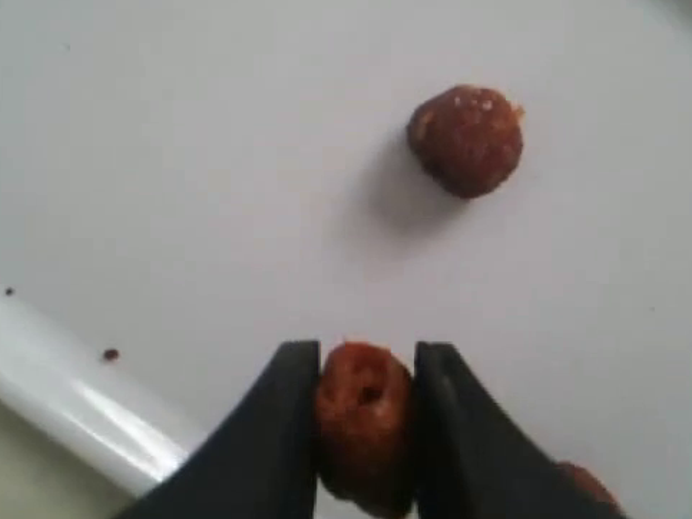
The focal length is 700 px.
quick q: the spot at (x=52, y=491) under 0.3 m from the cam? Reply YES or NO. YES
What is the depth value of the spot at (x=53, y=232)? 0.185 m
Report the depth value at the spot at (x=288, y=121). 0.181 m
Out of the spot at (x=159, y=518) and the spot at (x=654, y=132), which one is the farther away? The spot at (x=654, y=132)
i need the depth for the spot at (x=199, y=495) 0.075 m
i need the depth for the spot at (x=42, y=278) 0.186 m
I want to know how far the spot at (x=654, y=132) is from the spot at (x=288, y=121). 0.095 m
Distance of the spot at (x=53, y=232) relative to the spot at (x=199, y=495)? 0.129 m
